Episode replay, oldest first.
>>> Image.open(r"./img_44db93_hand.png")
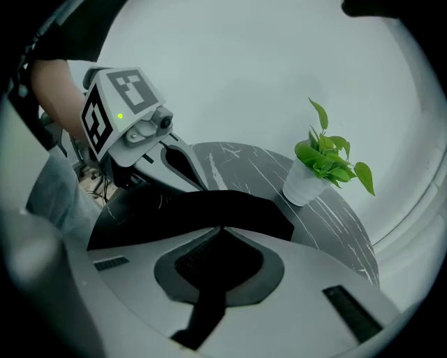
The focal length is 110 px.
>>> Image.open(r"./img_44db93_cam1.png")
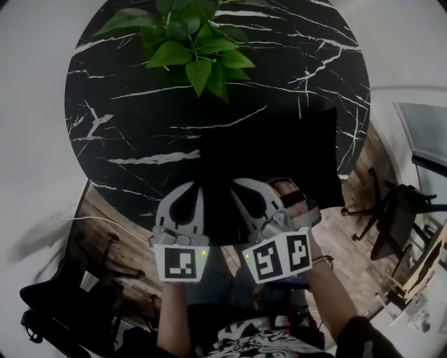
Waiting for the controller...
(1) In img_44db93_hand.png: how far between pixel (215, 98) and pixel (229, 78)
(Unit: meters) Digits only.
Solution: 0.123
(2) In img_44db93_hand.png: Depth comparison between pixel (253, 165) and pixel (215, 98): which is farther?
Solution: pixel (215, 98)
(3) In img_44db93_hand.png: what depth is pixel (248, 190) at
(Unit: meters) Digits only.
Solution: 0.237
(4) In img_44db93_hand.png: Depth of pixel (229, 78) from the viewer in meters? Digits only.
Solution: 0.416
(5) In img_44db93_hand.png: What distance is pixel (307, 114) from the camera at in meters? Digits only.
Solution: 0.380
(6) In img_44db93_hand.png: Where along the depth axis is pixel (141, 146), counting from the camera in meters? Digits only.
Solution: 0.100
